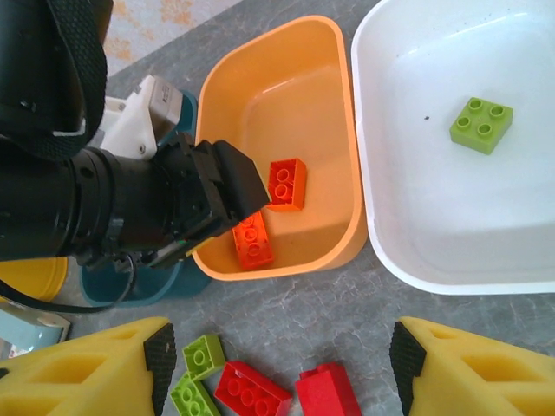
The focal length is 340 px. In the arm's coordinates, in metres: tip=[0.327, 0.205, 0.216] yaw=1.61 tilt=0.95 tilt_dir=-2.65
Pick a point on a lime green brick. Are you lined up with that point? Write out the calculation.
Lime green brick: at (482, 121)
Where the gripper would land, going straight down: (422, 334)
Error right in the image ≈ 0.069 m
Error up in the image ≈ 0.150 m
Image right, in the arm's axes = (cos(yaw), sin(yaw)) = (cos(1.61), sin(1.61)) = (-0.039, 0.999)
Image up, in the arm's axes = (-sin(yaw), cos(yaw)) = (-0.999, -0.039)
Move = error right × image right + error up × image up = 0.069 × (-0.039, 0.999) + 0.150 × (-0.999, -0.039) = (-0.153, 0.063) m
Goal = tip + move = (0.327, 0.205) + (-0.153, 0.063) = (0.174, 0.268) m
Distance to move = √((-0.153)² + 0.063²) = 0.165 m
Lined up (within 0.02 m)? 0.165 ≥ 0.02, so no
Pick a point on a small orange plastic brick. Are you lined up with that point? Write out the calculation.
Small orange plastic brick: at (288, 173)
Where the gripper would land, going straight down: (422, 334)
Error right in the image ≈ -0.097 m
Error up in the image ≈ 0.145 m
Image right, in the arm's axes = (cos(yaw), sin(yaw)) = (cos(1.61), sin(1.61)) = (-0.039, 0.999)
Image up, in the arm's axes = (-sin(yaw), cos(yaw)) = (-0.999, -0.039)
Move = error right × image right + error up × image up = -0.097 × (-0.039, 0.999) + 0.145 × (-0.999, -0.039) = (-0.141, -0.103) m
Goal = tip + move = (0.327, 0.205) + (-0.141, -0.103) = (0.186, 0.102) m
Distance to move = √((-0.141)² + (-0.103)²) = 0.175 m
Lined up (within 0.02 m)? 0.175 ≥ 0.02, so no
